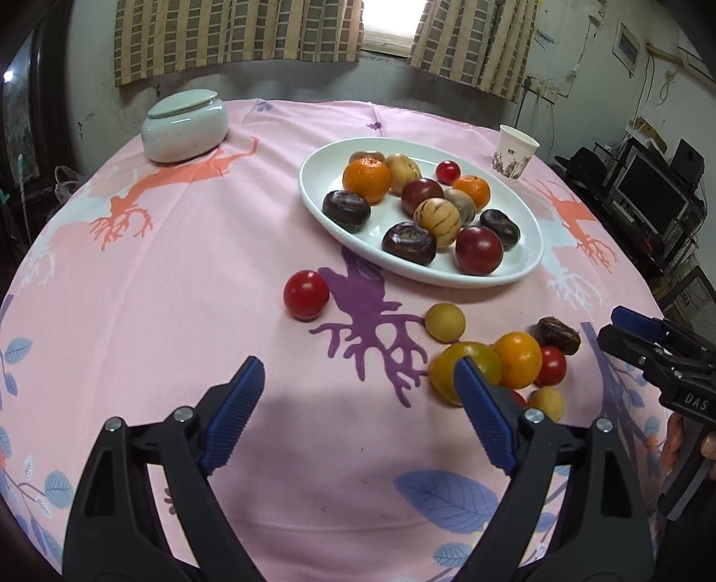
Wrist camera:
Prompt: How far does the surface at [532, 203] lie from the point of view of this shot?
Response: 348 millimetres

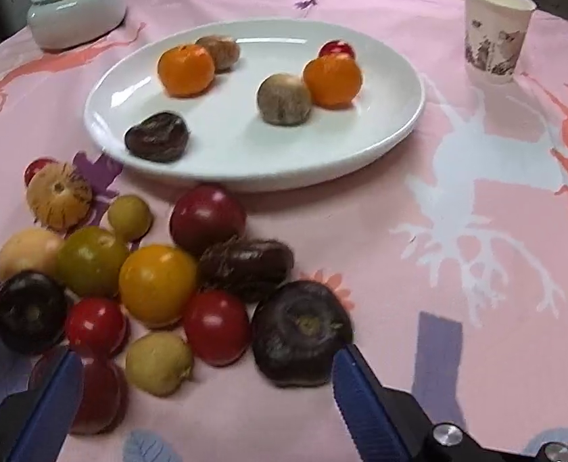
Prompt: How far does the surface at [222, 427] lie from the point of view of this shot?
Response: 160 millimetres

